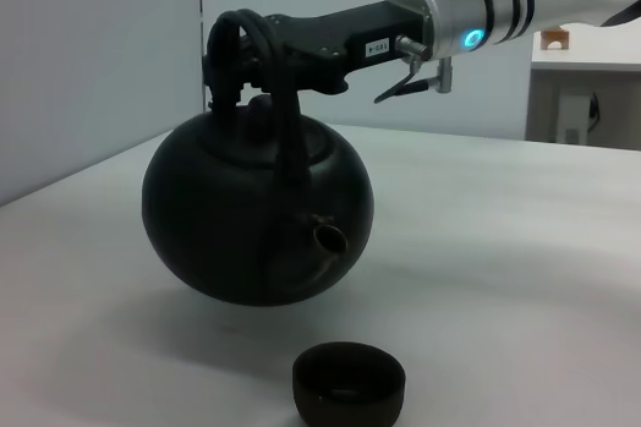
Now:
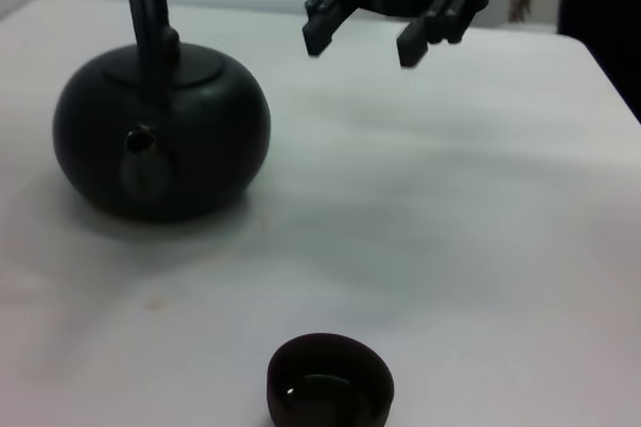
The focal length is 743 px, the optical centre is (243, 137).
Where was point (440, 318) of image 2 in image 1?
[490, 368]
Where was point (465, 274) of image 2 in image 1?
[529, 338]
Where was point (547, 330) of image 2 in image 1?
[598, 388]
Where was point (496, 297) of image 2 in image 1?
[554, 358]
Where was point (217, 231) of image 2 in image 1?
hidden
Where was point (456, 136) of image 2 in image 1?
[563, 235]
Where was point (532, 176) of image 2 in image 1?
[633, 271]
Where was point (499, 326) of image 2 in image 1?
[549, 379]
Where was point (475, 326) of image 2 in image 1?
[523, 377]
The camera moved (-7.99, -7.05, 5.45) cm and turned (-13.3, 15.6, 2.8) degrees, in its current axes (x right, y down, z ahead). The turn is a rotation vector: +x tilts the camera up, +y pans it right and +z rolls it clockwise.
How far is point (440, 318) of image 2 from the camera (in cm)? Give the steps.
Same point in image 1: (490, 368)
Lens distortion: small
With the camera's turn undone = (490, 368) rotated by (13.3, -15.6, -2.8) degrees = (279, 175)
Parallax in x = 279 − 440 = -161 px
Pixels from centre = 279 − 243 = 36 px
Depth = (focal length × move right − pixels from centre × move ahead) / parallax = (743 × (-7.99) − 36 × 5.45) / (-161) = (-5936.57 − 196.2) / (-161) = -6132.77 / (-161) = 38.1 cm
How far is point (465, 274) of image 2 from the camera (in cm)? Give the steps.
Same point in image 1: (529, 338)
Lens distortion: small
With the camera's turn undone = (529, 338) rotated by (13.3, -15.6, -2.8) degrees = (312, 145)
Parallax in x = 312 − 465 = -153 px
Pixels from centre = 312 − 243 = 69 px
Depth = (focal length × move right − pixels from centre × move ahead) / parallax = (743 × (-7.99) − 69 × 5.45) / (-153) = (-5936.57 − 376.05) / (-153) = -6312.62 / (-153) = 41.3 cm
